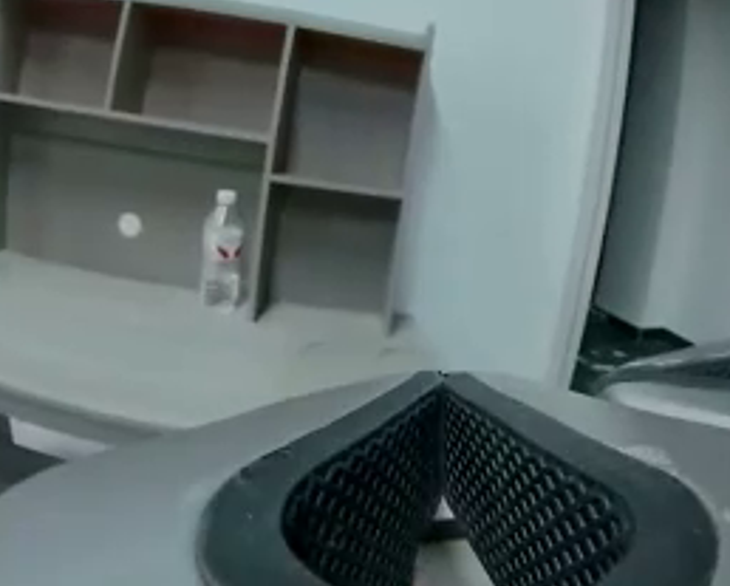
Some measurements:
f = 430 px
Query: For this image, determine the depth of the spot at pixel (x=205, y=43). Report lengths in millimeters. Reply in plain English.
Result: The distance from the camera to the spot at pixel (x=205, y=43) is 728 mm.
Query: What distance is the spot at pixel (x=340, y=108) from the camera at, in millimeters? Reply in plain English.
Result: Relative to the camera, the spot at pixel (x=340, y=108) sits at a depth of 794 mm.
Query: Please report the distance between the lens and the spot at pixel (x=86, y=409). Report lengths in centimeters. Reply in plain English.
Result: The spot at pixel (x=86, y=409) has a depth from the camera of 53 cm.
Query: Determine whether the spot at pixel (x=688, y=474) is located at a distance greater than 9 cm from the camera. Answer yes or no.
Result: No.
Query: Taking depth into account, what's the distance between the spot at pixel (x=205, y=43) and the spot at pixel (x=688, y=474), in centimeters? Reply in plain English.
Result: The actual distance between the spot at pixel (x=205, y=43) and the spot at pixel (x=688, y=474) is close to 92 cm.
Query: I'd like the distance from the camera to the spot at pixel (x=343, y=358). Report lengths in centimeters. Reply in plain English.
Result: The distance between the lens and the spot at pixel (x=343, y=358) is 71 cm.
